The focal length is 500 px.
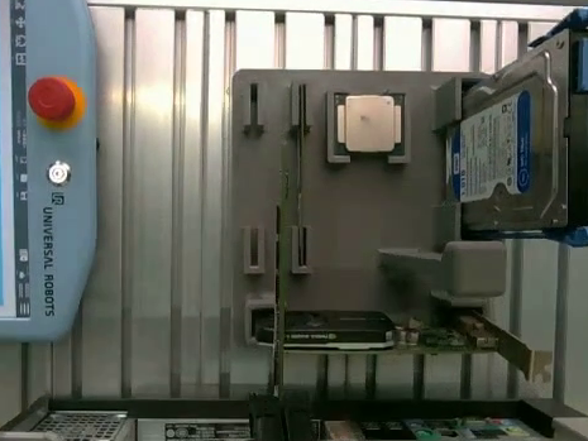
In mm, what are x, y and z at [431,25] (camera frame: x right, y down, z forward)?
(112, -158, 425)

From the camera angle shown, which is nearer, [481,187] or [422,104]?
[481,187]

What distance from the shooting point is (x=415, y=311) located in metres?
0.402

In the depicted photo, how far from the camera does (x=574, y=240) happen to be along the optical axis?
0.263 metres

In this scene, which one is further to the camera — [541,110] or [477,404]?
[477,404]

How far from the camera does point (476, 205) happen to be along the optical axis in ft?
1.161

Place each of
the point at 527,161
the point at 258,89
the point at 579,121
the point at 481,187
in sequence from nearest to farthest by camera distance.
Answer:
1. the point at 579,121
2. the point at 527,161
3. the point at 481,187
4. the point at 258,89

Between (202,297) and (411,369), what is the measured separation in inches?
7.13

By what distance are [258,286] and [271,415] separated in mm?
257

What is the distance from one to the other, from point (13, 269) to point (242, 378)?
19.4 cm

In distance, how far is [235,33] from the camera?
40.7 cm

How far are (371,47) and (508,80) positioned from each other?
13.2 centimetres

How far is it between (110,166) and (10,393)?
0.200 m

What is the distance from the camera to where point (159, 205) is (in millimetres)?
393

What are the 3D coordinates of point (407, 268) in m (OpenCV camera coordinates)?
(0.076, 0.033, 0.341)

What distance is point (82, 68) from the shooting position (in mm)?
352

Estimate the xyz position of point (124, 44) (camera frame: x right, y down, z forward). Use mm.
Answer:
(-135, -140, 397)

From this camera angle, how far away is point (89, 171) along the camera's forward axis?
13.90 inches

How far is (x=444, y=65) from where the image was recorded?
421 mm

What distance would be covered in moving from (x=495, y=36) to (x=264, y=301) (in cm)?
28.7

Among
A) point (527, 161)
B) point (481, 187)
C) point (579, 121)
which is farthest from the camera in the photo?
point (481, 187)

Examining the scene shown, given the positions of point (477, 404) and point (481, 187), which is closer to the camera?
point (481, 187)

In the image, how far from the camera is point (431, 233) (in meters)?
0.408
